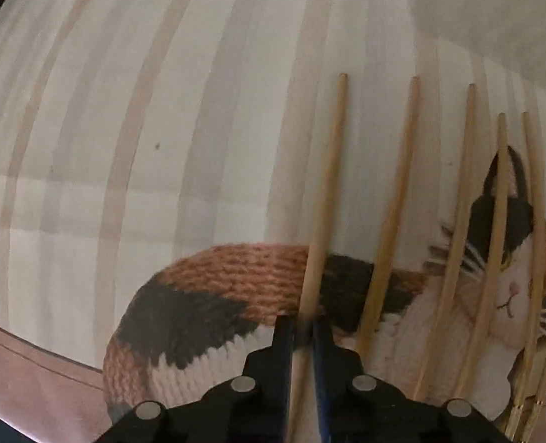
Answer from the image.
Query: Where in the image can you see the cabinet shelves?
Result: The camera can't see the cabinet shelves from here.
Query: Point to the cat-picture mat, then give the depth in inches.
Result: (217, 315), 5.2 in
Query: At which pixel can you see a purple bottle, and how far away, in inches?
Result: This image doesn't seem to have a purple bottle in it.
